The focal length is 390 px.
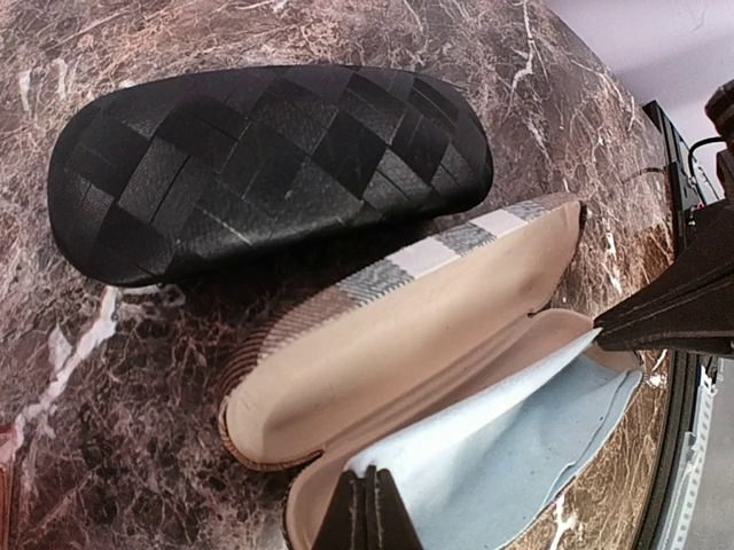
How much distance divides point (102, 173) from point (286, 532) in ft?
0.39

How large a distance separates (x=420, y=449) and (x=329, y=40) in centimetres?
18.2

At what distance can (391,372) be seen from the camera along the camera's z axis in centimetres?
13.1

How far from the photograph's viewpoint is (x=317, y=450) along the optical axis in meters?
0.12

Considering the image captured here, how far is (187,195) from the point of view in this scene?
93 millimetres

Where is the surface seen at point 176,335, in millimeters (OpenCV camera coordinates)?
(-58, 19, 115)

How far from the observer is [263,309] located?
129mm

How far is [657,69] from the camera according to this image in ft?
1.15

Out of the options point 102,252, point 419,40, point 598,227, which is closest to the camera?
point 102,252

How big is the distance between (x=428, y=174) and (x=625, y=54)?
451 mm

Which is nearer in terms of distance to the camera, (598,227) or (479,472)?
(479,472)

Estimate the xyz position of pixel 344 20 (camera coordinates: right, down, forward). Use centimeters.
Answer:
(-0.7, -13.7, 18.0)

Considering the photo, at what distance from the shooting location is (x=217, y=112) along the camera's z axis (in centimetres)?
9.7

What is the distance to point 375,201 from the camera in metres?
0.12

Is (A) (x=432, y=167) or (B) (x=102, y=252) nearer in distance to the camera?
(B) (x=102, y=252)

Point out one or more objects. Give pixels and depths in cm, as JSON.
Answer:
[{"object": "black woven case", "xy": [264, 160], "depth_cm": 10.2}]

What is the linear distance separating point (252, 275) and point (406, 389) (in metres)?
0.07

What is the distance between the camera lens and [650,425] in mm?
212
